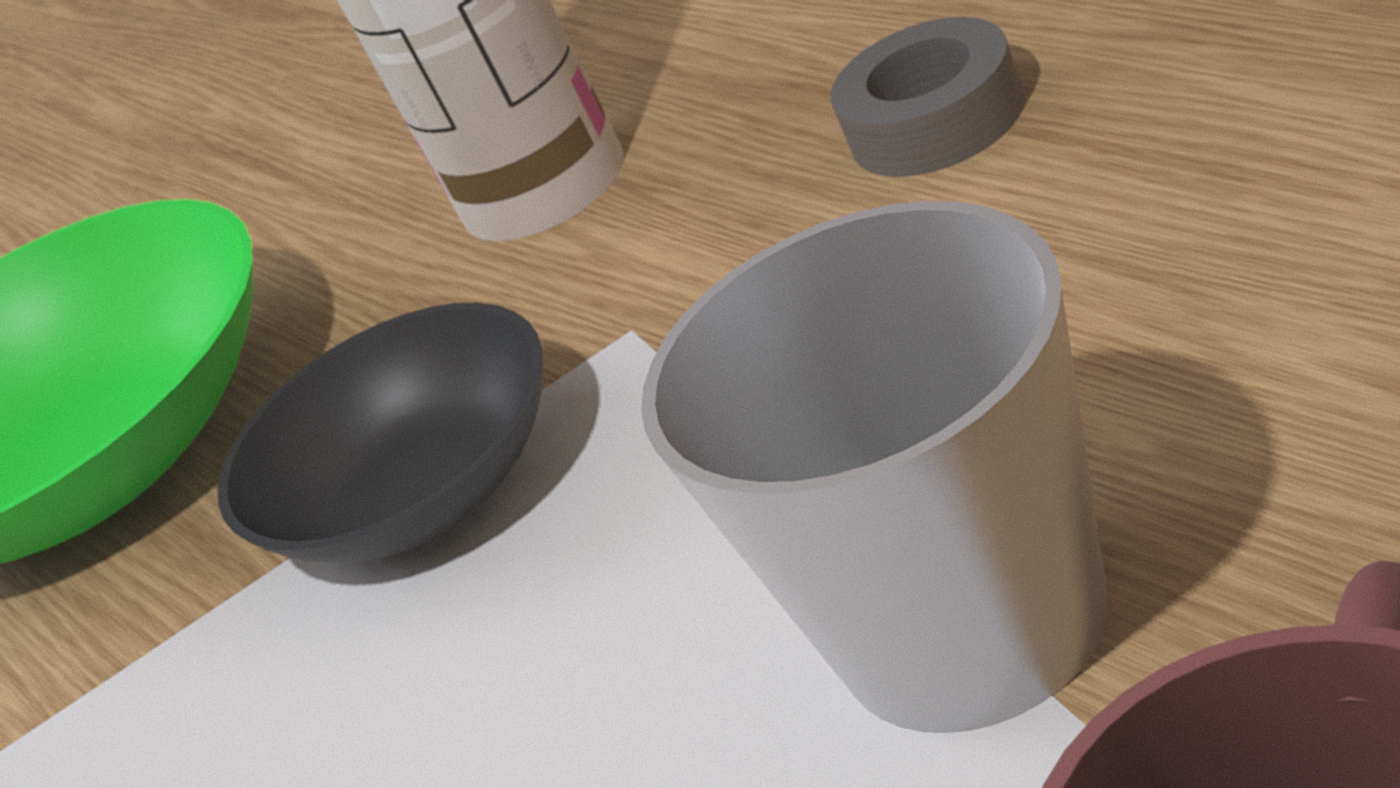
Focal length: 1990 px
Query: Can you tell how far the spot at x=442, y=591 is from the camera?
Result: 51.4 centimeters
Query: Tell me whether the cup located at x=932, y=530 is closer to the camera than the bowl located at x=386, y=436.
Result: Yes
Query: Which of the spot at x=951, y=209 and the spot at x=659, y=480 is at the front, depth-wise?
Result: The spot at x=951, y=209
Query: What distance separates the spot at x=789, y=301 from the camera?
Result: 42.3 centimeters
